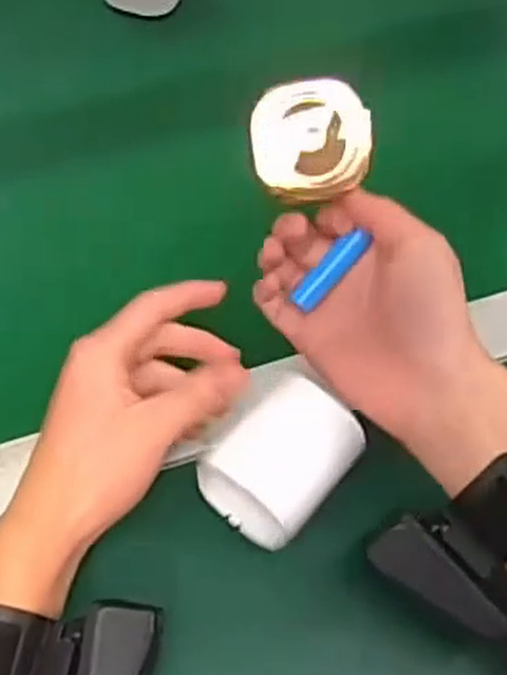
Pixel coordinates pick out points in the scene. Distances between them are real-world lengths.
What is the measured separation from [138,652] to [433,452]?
15.4cm

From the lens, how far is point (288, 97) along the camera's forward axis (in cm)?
39.6

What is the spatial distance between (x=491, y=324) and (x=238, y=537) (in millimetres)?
210

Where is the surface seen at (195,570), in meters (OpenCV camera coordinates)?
(-0.029, 0.118, 0.410)

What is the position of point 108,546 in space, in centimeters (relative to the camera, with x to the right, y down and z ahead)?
(-7.2, 10.5, 40.3)

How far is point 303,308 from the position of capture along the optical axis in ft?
1.404

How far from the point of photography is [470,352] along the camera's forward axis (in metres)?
0.373

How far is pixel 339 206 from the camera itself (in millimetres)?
421

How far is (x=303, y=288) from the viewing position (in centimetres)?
42.7

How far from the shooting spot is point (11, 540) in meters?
0.344

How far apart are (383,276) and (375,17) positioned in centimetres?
65.0

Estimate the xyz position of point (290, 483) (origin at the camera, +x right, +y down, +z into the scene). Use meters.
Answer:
(0.017, 0.070, 0.391)

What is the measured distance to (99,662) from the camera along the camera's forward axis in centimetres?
33.3

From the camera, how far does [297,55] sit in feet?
3.172

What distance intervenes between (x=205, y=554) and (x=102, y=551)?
0.169ft

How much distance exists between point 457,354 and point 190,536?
0.158m

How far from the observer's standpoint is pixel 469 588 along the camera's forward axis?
37.2 centimetres
